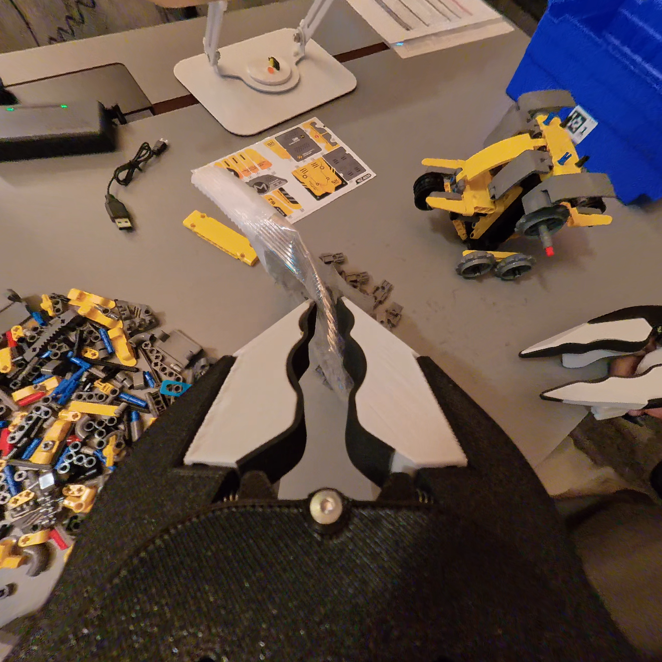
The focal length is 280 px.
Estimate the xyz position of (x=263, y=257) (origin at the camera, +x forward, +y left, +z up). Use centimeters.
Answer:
(16.7, 4.0, 4.4)

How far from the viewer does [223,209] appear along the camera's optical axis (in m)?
0.156

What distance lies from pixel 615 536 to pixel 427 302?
29.5 centimetres

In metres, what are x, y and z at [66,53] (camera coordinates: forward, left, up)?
(0.372, 0.354, 0.372)

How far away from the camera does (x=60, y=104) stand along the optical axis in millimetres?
314

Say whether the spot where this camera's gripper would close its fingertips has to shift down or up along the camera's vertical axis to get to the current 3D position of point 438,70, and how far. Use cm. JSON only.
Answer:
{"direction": "up", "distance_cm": 42.0}

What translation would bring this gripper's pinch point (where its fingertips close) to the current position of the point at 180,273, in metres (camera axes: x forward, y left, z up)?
(0.134, 0.156, 0.045)

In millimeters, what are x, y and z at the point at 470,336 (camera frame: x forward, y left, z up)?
(303, -152, -6)

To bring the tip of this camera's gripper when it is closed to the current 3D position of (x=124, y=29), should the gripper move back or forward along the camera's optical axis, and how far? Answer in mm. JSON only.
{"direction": "forward", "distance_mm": 1343}

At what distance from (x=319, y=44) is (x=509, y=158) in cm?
41.3

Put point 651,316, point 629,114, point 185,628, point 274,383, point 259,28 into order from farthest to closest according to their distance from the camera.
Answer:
point 259,28 → point 629,114 → point 651,316 → point 274,383 → point 185,628

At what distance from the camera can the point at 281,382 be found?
8.5 cm

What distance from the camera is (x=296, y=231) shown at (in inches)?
5.76

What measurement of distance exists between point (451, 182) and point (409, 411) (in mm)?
291

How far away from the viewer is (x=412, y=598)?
4.2cm

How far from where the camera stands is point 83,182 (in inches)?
12.17

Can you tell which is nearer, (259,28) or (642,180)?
(642,180)

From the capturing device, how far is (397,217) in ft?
1.141

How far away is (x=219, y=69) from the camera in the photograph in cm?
38.7

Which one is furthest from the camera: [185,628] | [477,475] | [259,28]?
[259,28]

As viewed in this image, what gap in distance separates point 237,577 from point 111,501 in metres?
0.033

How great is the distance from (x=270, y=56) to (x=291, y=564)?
0.586 meters

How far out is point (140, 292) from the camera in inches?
10.83

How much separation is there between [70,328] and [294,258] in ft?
0.779

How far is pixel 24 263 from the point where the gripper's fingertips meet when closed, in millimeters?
325

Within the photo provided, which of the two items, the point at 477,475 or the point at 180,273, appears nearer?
the point at 477,475

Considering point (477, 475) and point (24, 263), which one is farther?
point (24, 263)
